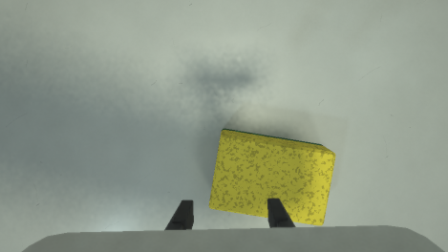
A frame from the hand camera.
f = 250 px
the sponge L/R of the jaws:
Right.
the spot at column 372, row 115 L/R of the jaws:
Right.
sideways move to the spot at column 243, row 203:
0.010 m right.
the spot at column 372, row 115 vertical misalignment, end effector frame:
0.036 m up.
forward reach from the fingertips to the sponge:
0.075 m.
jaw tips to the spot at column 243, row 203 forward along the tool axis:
0.075 m.
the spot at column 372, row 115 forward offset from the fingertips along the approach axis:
0.107 m.
